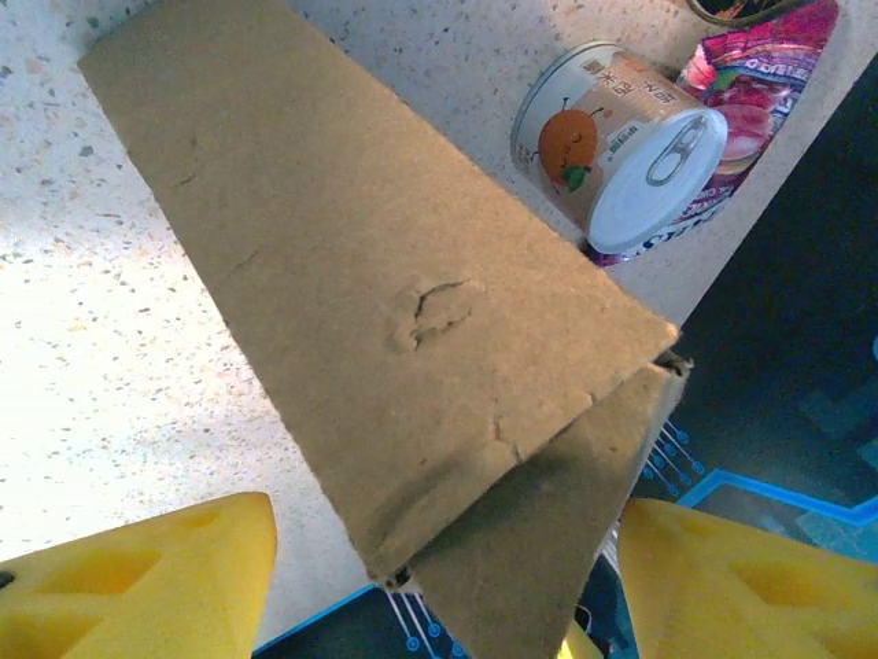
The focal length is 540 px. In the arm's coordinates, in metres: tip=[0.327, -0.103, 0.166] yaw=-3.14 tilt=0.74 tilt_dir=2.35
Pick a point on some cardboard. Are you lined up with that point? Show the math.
Cardboard: pixel (425, 335)
Where the gripper would land if lowered straight down: (184, 95)
Gap right in the image ≈ 0.009 m
Gap up in the image ≈ 0.026 m, after correcting for the viewing angle (in raw pixels, the point is below the landing spot)
Image right, in the arm's axes = (cos(yaw), sin(yaw)) = (cos(-3.14), sin(-3.14)) = (-1.000, -0.002)
Image up, in the arm's axes = (-sin(yaw), cos(yaw)) = (0.002, -1.000)
Move = gap right · image right + gap up · image up = 0.009 · (-1.000, -0.002) + 0.026 · (0.002, -1.000) = (-0.009, -0.026) m
New position = tip + move = (0.327, -0.103) + (-0.009, -0.026) = (0.318, -0.129) m
Length of the move = √((-0.009)² + (-0.026)²) = 0.028 m
Lined up (within 0.02 m)? 0.028 ≥ 0.02, so no
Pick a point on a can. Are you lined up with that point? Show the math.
Can: pixel (618, 144)
Where the gripper would land if lowered straight down: (184, 95)
Gap right in the image ≈ 0.142 m
Gap up in the image ≈ -0.040 m
Image right, in the arm's axes = (cos(yaw), sin(yaw)) = (cos(-3.14), sin(-3.14)) = (-1.000, -0.002)
Image up, in the arm's axes = (-sin(yaw), cos(yaw)) = (0.002, -1.000)
Move = gap right · image right + gap up · image up = 0.142 · (-1.000, -0.002) + (-0.040) · (0.002, -1.000) = (-0.142, 0.040) m
New position = tip + move = (0.327, -0.103) + (-0.142, 0.040) = (0.185, -0.063) m
Length of the move = √((-0.142)² + 0.040²) = 0.148 m
Lined up (within 0.02 m)? 0.148 ≥ 0.02, so no
